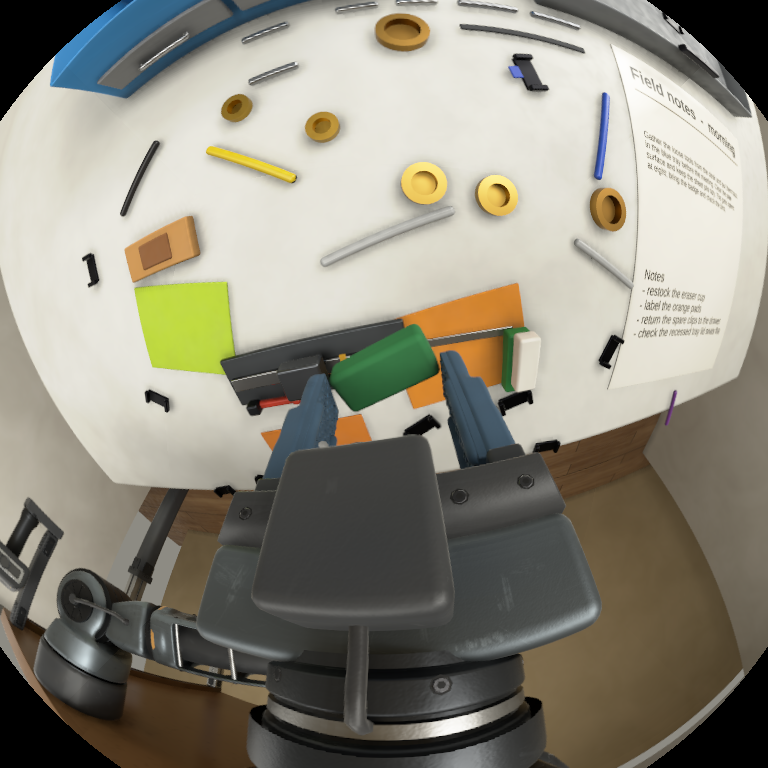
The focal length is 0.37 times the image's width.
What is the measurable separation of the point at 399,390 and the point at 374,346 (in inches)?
1.10

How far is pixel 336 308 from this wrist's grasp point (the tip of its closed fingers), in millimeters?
198

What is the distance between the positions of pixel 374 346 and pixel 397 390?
27 millimetres

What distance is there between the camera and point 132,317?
0.312 m

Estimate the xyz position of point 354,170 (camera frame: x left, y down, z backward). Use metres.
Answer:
(0.031, -0.227, -0.237)

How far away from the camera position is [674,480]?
123.0 cm

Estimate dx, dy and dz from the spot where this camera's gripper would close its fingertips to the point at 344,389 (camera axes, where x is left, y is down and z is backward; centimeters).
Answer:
(2.3, 0.3, 0.4)

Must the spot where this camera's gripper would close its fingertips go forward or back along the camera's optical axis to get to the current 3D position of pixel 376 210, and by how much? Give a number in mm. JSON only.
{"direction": "forward", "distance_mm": 104}

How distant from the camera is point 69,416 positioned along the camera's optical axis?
43.9 cm

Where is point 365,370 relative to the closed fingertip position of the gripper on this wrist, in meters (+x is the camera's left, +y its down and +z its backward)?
(0.011, -0.007, 0.011)

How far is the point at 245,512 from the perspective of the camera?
7.0 cm

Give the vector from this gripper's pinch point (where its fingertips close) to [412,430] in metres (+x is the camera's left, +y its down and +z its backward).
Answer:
(-0.043, 0.072, -0.268)

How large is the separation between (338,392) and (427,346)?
55mm

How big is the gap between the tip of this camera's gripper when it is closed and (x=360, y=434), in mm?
286

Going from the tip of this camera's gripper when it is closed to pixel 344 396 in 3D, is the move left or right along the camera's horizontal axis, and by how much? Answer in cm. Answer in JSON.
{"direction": "left", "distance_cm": 2.3}

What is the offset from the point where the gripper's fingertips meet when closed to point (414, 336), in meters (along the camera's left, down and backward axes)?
(-0.014, -0.024, 0.019)

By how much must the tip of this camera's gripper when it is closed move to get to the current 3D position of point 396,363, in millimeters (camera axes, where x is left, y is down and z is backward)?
(-5, -10, 13)

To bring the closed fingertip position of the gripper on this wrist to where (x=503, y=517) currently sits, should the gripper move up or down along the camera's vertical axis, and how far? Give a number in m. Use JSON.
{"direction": "down", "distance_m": 0.031}

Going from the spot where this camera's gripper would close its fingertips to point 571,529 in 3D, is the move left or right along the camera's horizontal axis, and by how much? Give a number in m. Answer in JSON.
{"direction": "right", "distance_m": 0.041}

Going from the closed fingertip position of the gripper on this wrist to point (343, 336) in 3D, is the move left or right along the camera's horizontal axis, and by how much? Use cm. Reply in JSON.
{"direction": "left", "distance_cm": 5.0}
